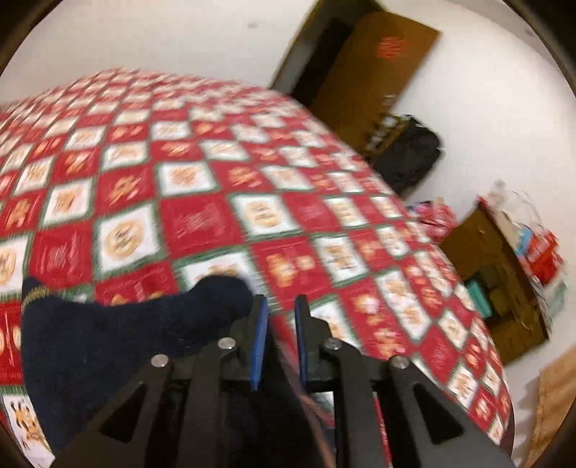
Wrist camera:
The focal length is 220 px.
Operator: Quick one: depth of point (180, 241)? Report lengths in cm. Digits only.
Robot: 23.2
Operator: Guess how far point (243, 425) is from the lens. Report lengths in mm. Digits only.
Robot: 133
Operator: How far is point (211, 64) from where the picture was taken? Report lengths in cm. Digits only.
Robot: 127.1
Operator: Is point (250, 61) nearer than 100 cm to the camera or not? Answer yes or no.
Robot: no
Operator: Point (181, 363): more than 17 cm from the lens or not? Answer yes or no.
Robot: no
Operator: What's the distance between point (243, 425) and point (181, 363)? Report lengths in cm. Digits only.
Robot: 11.9
